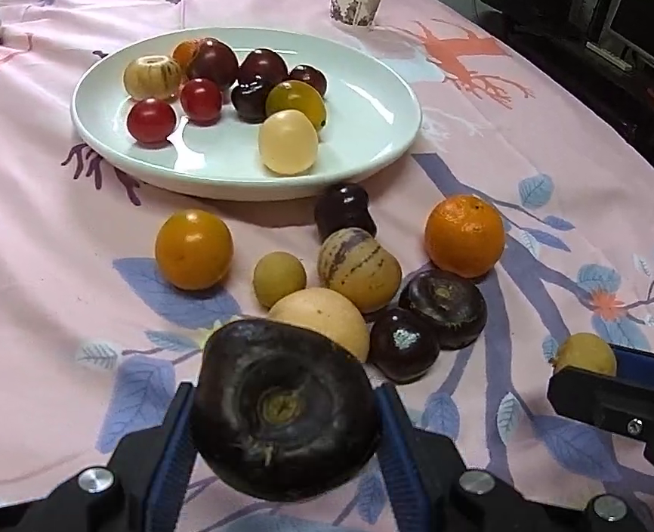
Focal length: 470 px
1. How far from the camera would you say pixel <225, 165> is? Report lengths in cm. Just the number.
28.7
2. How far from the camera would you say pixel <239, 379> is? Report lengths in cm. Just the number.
10.5
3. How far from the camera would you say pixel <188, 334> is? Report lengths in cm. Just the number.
20.6
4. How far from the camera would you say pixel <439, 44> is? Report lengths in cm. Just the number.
50.6
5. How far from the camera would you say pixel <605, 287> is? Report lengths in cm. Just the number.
26.7
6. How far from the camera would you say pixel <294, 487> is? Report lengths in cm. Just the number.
9.8
